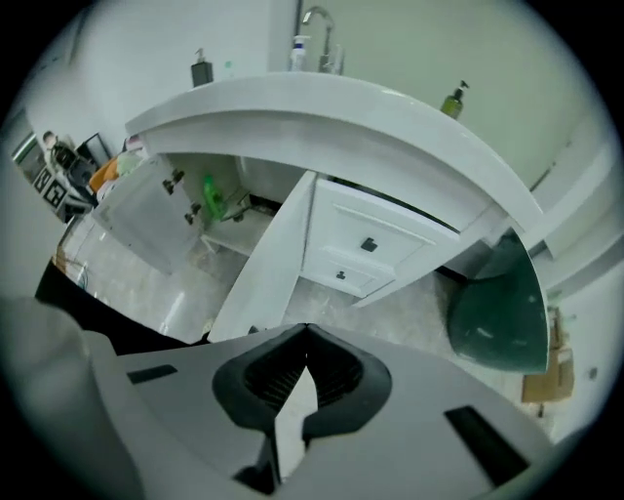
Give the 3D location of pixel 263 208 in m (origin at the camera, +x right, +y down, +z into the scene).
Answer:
(-0.321, -0.321, 0.995)

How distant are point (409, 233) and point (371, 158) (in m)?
0.163

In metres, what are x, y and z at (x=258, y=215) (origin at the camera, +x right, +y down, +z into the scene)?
(-0.271, -0.208, 0.759)

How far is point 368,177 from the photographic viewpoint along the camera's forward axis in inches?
8.58

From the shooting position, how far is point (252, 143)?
0.227m

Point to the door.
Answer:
(273, 263)

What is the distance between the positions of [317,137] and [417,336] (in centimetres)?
105.0

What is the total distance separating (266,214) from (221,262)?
1.368ft

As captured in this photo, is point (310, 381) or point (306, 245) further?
point (310, 381)

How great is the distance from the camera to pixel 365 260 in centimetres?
39.4

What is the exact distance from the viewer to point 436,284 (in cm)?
86.4

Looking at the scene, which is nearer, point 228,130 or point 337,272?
point 228,130

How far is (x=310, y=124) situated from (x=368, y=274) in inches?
16.48

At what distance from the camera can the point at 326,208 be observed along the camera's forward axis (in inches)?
11.62

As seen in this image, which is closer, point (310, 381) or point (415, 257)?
point (415, 257)

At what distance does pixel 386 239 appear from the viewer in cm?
30.2

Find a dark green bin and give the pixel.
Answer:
(497, 313)

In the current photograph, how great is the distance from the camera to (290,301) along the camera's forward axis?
0.757m

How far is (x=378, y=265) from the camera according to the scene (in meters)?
0.386
